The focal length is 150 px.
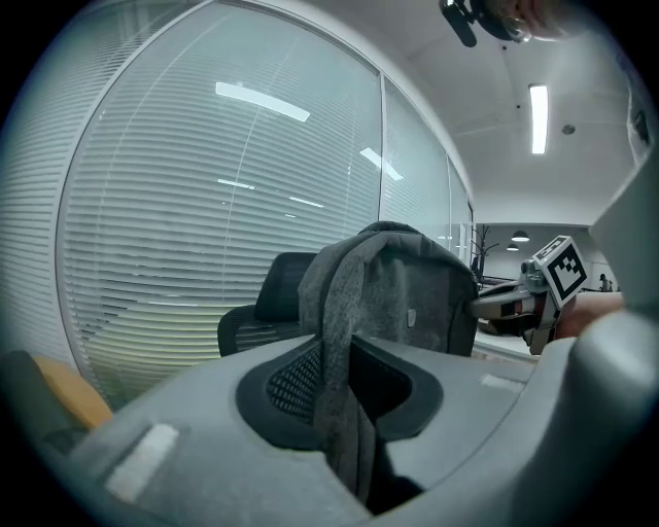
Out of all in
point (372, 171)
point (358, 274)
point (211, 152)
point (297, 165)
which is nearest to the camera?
point (358, 274)

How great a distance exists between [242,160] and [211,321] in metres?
0.447

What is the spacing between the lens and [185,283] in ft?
0.995

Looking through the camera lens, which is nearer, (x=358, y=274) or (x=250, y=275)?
(x=358, y=274)

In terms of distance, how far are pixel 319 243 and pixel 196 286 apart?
0.380 metres

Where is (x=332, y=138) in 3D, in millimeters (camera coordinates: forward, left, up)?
(491, -6, 460)

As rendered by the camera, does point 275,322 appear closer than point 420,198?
Yes

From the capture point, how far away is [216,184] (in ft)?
1.054

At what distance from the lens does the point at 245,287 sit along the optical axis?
393 mm

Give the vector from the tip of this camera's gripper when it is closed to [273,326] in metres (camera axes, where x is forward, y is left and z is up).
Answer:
(0.248, 0.150, -0.110)

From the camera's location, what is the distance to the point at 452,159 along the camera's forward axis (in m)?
1.363

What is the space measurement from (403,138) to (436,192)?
526 millimetres

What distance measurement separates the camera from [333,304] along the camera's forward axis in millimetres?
95

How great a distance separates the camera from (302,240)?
0.475 meters

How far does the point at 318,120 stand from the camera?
17.80 inches

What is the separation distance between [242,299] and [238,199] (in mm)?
270

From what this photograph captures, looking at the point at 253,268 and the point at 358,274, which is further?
the point at 253,268

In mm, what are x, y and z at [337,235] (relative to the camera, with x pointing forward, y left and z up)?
(547, -24, 94)

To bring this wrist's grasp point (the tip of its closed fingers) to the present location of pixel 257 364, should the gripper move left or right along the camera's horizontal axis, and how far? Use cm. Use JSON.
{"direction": "left", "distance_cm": 4.3}

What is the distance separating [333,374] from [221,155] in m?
0.507

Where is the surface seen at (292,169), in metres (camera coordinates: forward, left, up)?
(0.431, 0.115, 0.284)

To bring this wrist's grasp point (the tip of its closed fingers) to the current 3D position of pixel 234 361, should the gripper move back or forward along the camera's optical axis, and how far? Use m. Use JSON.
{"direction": "back", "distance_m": 0.048}

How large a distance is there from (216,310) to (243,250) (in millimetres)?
178

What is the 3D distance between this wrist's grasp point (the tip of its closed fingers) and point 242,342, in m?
0.339

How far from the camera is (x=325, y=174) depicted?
0.496 meters

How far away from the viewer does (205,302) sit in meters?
0.334

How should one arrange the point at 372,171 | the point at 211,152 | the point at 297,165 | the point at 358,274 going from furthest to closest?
1. the point at 372,171
2. the point at 297,165
3. the point at 211,152
4. the point at 358,274
